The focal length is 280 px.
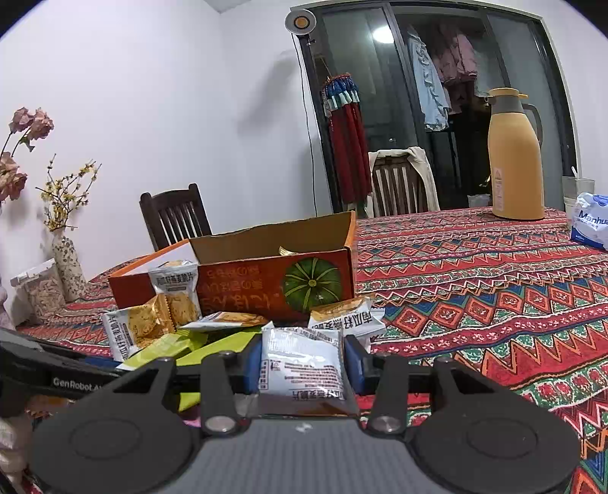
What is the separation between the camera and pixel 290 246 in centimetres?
48.7

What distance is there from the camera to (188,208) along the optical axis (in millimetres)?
1253

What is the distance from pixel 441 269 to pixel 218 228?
1425mm

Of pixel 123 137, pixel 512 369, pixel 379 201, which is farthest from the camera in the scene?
pixel 379 201

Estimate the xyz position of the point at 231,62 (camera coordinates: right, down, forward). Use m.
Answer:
(-0.573, -1.649, 1.684)

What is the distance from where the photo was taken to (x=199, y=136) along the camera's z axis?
1401mm

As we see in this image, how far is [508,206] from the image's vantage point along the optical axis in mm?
501

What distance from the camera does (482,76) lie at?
1.85 meters

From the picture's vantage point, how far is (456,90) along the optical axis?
2303mm

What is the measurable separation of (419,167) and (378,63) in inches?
39.68

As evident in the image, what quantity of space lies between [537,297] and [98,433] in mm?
335

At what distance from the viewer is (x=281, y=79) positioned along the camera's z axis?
1712 mm

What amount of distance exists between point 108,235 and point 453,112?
3.40 meters

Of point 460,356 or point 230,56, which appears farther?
point 230,56

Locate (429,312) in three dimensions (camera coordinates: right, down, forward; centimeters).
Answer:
(12.0, 3.6, 25.2)

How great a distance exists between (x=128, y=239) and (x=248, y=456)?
1077 mm

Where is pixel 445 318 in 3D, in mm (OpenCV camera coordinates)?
(128, 40, 234)

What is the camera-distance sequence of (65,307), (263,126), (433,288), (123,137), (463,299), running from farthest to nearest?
(263,126) → (123,137) → (65,307) → (433,288) → (463,299)

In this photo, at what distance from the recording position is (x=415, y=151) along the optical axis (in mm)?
1481

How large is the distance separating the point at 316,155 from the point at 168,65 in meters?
1.19

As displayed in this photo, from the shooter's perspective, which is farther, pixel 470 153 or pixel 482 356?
pixel 470 153

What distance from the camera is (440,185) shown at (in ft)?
9.73

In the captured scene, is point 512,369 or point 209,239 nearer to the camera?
point 512,369
